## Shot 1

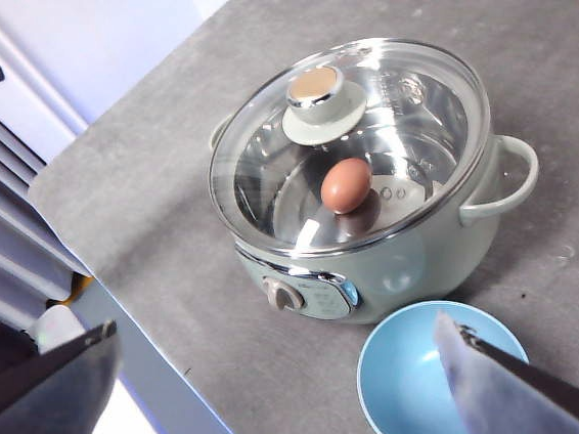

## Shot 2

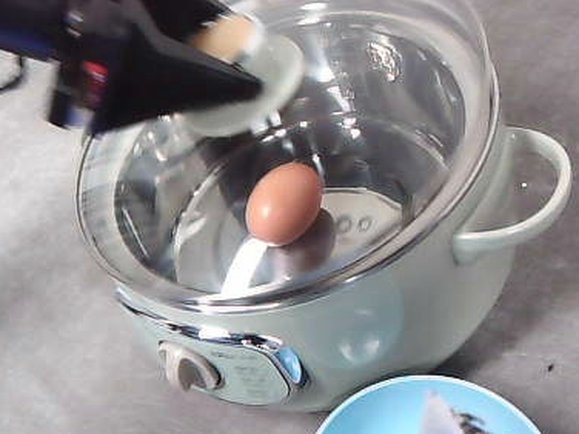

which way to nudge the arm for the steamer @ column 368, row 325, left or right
right

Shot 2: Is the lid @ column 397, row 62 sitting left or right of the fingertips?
right

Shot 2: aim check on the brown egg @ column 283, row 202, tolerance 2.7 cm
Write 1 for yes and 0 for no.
0

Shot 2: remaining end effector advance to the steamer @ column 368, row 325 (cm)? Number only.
20.2

